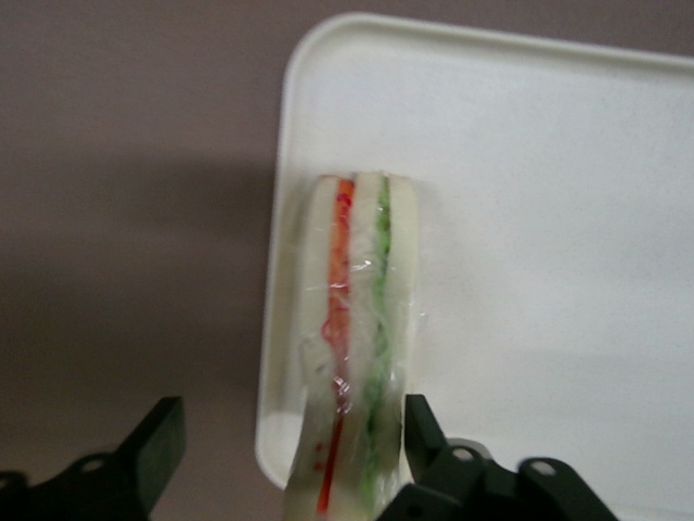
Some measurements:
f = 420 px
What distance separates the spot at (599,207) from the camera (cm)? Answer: Approx. 21.4 centimeters
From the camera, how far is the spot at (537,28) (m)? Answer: Approx. 0.195 meters
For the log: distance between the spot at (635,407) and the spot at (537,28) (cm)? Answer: Approx. 21.4 centimeters
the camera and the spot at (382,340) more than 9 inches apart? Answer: No
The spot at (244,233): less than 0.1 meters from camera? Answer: No
